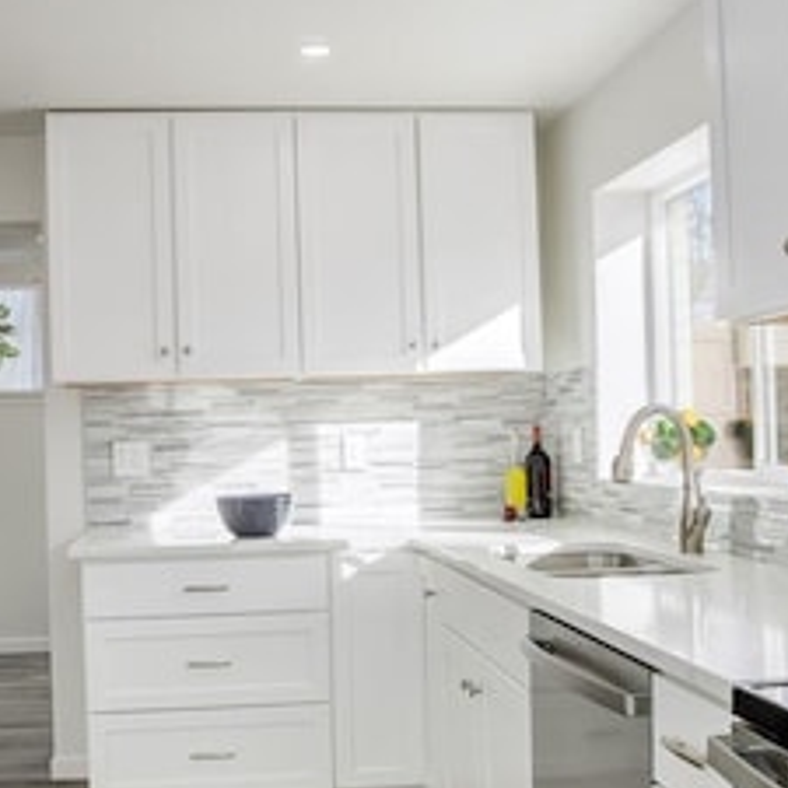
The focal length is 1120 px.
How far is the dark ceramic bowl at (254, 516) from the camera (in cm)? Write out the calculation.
Endpoints: (216, 505), (291, 505)
Real span ≈ 25.3 cm
Apparent span = 291 − 216 = 75 px
Depth = focal length × real span ÷ apparent span = 1120 × 25.3 ÷ 75 = 377.8 cm
